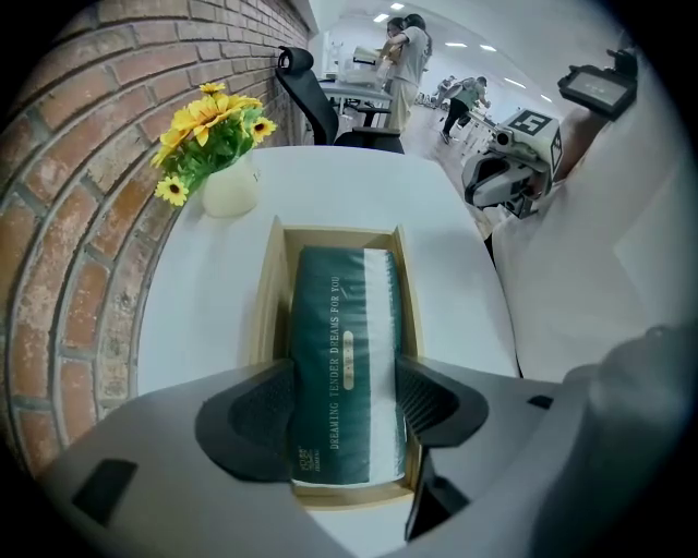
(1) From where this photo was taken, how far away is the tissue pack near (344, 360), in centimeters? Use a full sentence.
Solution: From the viewpoint of this photo, the tissue pack near (344, 360) is 8.8 cm away.
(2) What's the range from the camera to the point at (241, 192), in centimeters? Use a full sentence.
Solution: The depth of the point at (241, 192) is 20.6 cm.
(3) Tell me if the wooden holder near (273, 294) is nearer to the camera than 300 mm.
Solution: Yes
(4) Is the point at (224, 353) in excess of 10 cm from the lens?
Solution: Yes
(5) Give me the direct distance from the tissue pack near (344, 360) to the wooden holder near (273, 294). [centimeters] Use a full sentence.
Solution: The straight-line distance between the tissue pack near (344, 360) and the wooden holder near (273, 294) is 7.9 cm.
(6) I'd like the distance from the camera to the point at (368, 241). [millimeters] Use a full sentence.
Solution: The z-distance from the camera to the point at (368, 241) is 164 mm.
